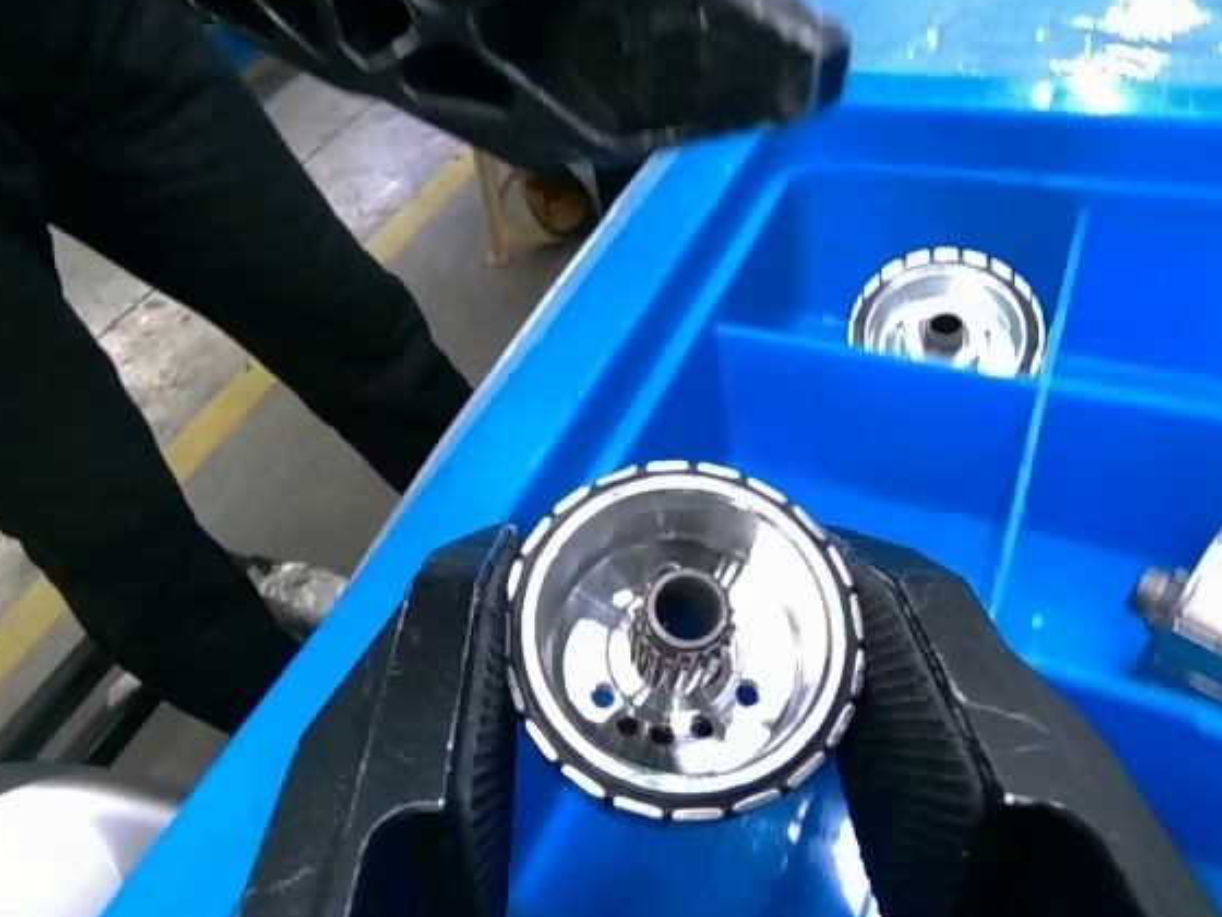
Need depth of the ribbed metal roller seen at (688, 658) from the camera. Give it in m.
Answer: Estimated at 0.081 m.
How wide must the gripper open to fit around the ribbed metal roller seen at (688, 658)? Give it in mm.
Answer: That'd be about 33 mm.
